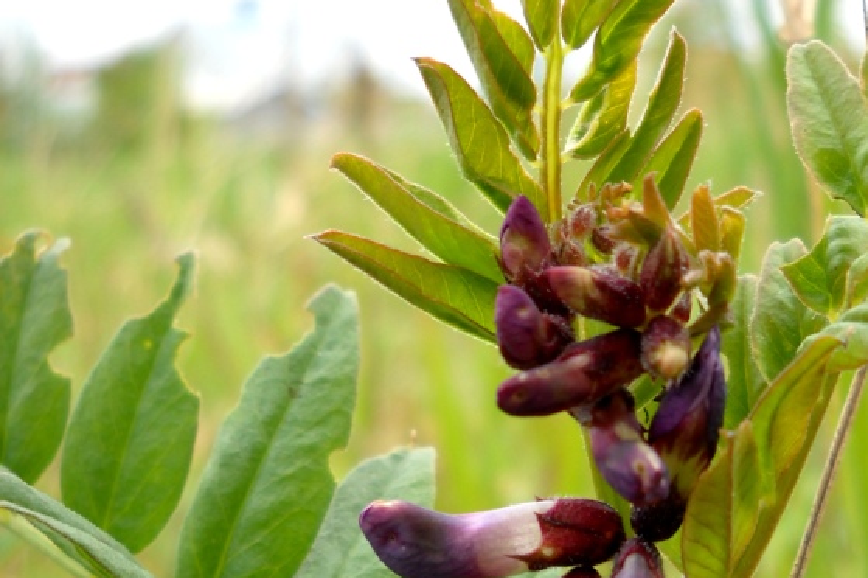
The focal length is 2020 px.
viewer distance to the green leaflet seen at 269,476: 13.5 cm
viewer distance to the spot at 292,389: 13.8 cm
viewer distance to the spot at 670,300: 11.0 cm
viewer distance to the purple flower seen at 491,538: 11.5 cm
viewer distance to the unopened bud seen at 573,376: 10.8 cm
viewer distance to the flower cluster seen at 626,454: 10.8 cm
